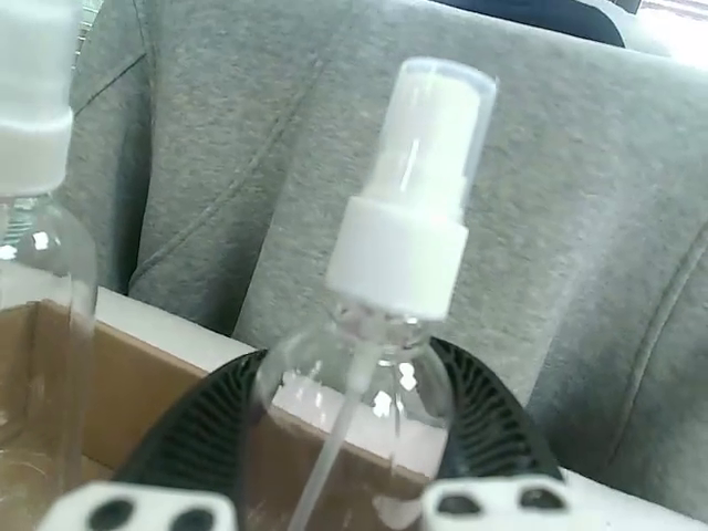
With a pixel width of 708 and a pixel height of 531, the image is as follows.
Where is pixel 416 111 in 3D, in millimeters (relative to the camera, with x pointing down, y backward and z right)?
(-28, -89, 9)

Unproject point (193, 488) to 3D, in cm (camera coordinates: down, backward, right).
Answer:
(3.5, -7.9, -2.7)

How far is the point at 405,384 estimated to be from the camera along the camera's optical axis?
0.100 meters

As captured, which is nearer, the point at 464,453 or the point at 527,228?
the point at 464,453

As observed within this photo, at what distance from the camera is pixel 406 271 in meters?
0.093

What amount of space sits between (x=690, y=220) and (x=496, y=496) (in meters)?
0.237

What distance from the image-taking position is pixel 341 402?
0.099 m

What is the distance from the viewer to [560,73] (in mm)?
239

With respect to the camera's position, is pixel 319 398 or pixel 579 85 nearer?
pixel 319 398

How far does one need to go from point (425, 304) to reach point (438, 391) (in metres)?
0.019

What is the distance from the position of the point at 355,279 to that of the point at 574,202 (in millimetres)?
200

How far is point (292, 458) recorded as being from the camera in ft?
0.324

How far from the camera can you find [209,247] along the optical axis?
302mm

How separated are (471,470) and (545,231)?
0.198 meters

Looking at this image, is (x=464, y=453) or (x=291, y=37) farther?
(x=291, y=37)

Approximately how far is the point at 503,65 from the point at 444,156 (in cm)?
17.5

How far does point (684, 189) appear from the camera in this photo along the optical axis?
0.249 meters

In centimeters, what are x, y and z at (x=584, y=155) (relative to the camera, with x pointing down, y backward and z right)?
(-5.5, -24.9, 11.0)

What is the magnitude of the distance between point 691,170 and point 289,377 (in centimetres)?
23.7

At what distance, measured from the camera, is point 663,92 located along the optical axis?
0.239 m

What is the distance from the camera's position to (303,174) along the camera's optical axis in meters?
0.262
